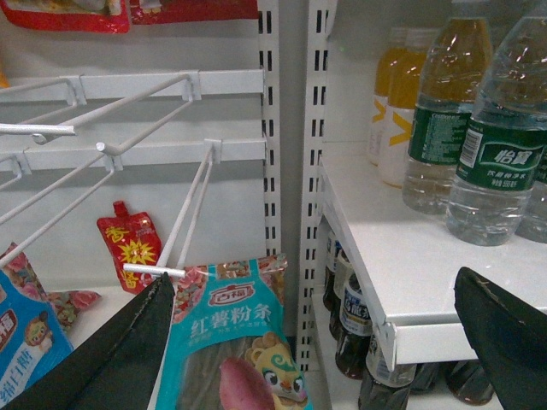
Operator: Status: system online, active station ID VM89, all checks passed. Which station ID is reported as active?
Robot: The active station ID is VM89.
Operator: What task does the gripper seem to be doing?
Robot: Picking or stocking shop items
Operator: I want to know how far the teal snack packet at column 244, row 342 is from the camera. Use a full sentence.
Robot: The distance from the camera to the teal snack packet at column 244, row 342 is 0.47 metres.
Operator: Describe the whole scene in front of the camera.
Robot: A white shop-style display is split by slotted metal uprights, with white hanging rods and colourful packets on the left. On the right, clear bottles with green labels and bottles of yellow-orange drink stand on a white shelf, with dark bottles below. Two dark gripper fingers reach in from the lower left and right edges.
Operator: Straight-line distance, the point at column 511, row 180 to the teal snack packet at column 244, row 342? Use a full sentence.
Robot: Measured point to point, the point at column 511, row 180 and the teal snack packet at column 244, row 342 are 0.37 metres apart.
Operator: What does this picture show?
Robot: It shows a gripper's view of a white store display with hanging snack packets on one side and bottled drinks on shelves on the other.
